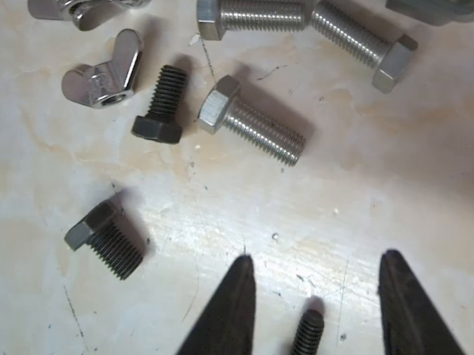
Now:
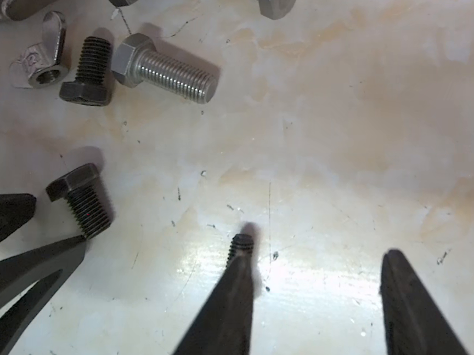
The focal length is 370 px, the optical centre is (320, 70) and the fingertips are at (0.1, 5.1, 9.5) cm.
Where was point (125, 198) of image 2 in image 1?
[183, 245]
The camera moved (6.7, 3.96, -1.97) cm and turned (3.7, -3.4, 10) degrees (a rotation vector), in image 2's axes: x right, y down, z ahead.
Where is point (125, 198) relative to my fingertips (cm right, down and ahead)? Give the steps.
Match in image 1: (183, 245)
Lens distortion: small
Without the rotation = (183, 245) rotated by (-3.7, 3.4, -10) degrees = (238, 292)
Parallax in x = 238 - 125 = 113 px
Pixels from centre = 238 - 320 = -82 px
Depth = (focal length * move right - pixels from centre * move ahead) / parallax = (370 * 6.7 - (-82) * (-1.97)) / 113 = (2479 - 161.54) / 113 = 2317.46 / 113 = 20.5 cm
Right of the camera ~ -10.8 cm
Down from the camera ~ 6.7 cm
Offset = (right, down, depth) - fingertips = (-10.8, 6.7, 20.5) - (0.1, 5.1, 9.5) = (-10.9, 1.6, 11.0) cm
Would the fingertips close on that exact spot? no
